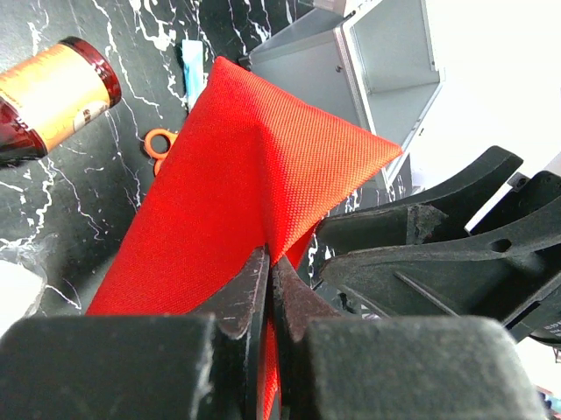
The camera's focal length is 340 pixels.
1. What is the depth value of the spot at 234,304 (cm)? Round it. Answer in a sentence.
The spot at 234,304 lies at roughly 9 cm from the camera.
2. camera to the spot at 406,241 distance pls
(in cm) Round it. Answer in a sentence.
The range from the camera to the spot at 406,241 is 21 cm.
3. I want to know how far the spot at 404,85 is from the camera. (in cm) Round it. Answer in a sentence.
The picture puts the spot at 404,85 at a depth of 51 cm.
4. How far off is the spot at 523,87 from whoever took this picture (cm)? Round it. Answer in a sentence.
The distance between the lens and the spot at 523,87 is 60 cm.
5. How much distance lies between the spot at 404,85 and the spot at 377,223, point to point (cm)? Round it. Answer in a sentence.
Between the spot at 404,85 and the spot at 377,223, the distance is 38 cm.
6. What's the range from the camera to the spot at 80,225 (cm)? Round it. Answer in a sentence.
From the lens, the spot at 80,225 is about 24 cm away.
